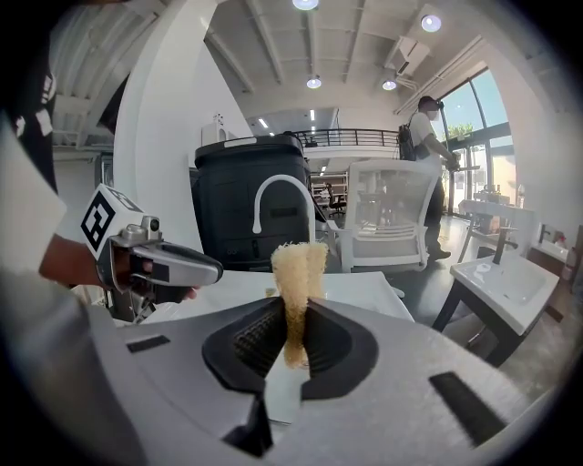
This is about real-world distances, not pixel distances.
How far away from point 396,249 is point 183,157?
42.20 inches

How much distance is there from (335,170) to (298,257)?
6.746m

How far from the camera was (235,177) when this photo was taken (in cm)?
54.3

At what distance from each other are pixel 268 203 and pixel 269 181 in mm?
210

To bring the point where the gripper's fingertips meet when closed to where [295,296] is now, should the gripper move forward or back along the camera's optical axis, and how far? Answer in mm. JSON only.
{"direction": "back", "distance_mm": 19}

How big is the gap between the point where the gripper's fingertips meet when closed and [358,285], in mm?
388

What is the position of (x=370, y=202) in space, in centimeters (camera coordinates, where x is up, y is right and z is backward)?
(11.5, 34.4, -57.1)

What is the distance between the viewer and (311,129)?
5078 millimetres

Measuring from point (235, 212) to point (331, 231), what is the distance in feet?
2.123

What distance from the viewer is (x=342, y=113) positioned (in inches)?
172.52

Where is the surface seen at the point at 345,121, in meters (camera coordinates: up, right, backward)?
(4.287, 2.060, -4.507)

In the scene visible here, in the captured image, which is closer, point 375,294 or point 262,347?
point 262,347

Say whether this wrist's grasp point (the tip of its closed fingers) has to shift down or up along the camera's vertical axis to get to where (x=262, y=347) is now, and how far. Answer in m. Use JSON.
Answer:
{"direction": "down", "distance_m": 0.022}

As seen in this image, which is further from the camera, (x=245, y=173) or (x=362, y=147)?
(x=362, y=147)

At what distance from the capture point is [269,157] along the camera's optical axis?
537 millimetres

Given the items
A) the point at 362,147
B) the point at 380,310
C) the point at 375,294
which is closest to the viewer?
the point at 380,310

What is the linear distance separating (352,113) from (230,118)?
497.7cm

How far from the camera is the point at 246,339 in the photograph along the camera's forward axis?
56mm

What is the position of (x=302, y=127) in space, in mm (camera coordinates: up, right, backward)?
(4260, 356, -5068)

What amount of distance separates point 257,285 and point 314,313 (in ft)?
1.403

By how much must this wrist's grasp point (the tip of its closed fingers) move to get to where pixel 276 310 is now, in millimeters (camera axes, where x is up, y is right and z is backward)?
(-3, -5, 22)

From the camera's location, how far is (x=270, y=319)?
76 mm

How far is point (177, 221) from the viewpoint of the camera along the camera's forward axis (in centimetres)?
42.9

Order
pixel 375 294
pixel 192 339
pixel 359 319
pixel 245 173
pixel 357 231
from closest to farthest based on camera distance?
pixel 192 339, pixel 359 319, pixel 375 294, pixel 245 173, pixel 357 231

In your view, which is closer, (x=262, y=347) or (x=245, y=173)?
(x=262, y=347)

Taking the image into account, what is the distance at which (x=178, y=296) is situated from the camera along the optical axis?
0.137 metres

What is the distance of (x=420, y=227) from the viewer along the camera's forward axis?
0.579m
